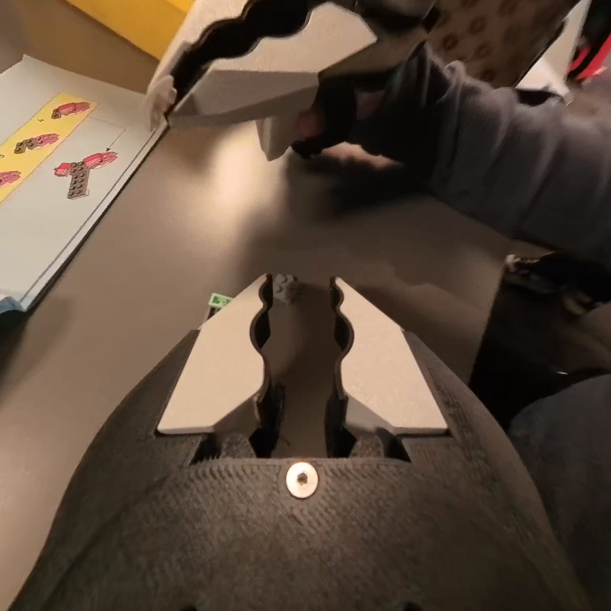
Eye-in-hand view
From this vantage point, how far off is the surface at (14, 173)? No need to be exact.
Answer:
Somewhere near 17 cm.
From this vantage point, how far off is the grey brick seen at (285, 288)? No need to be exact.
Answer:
Somewhere near 17 cm.
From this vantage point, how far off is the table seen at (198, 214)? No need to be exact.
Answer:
Somewhere near 18 cm.
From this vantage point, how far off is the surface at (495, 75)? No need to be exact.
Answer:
Somewhere near 31 cm.
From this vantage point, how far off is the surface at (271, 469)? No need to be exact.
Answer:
Somewhere near 5 cm.
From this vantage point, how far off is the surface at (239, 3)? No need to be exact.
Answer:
Somewhere near 10 cm.
